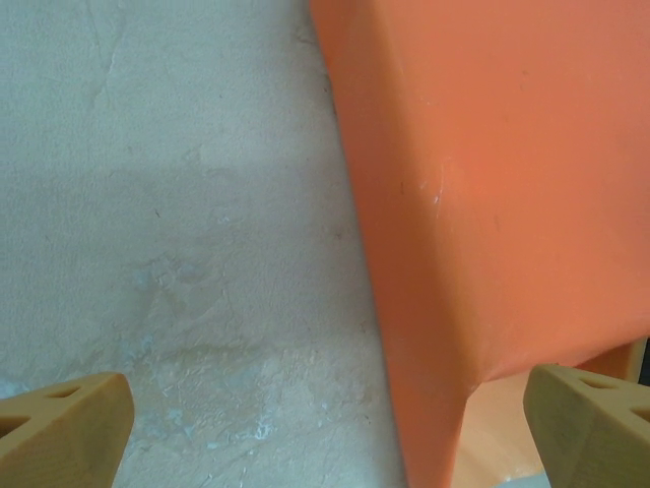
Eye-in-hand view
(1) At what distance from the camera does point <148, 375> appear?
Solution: 16.6 centimeters
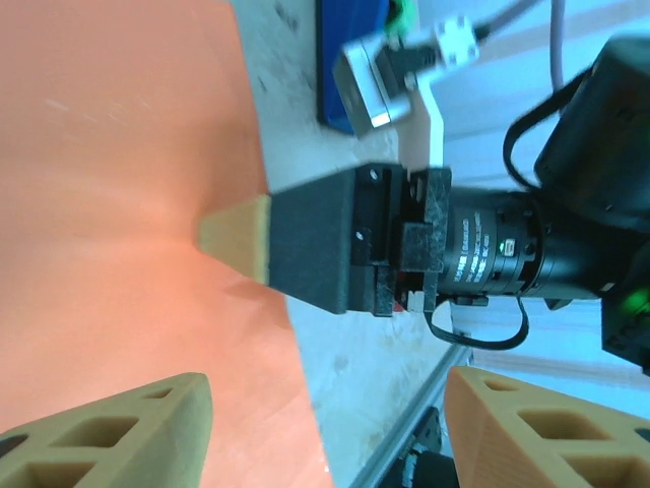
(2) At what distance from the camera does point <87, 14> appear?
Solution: 13.2 centimeters
